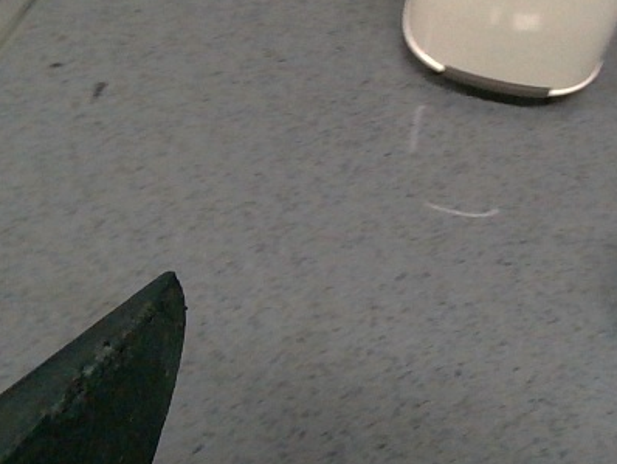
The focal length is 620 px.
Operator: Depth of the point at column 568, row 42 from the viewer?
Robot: 34.6 centimetres
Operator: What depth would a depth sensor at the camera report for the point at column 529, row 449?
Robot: 29.6 centimetres
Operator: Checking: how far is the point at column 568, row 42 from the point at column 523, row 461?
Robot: 23.4 centimetres
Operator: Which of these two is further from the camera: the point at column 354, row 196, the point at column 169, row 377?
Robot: the point at column 354, row 196
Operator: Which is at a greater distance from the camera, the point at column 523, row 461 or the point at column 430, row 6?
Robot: the point at column 430, row 6
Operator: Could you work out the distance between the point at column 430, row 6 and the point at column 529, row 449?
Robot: 25.5 centimetres
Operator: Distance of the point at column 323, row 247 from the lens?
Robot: 35.1 centimetres
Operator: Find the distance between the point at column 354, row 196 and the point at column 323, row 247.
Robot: 3.9 centimetres
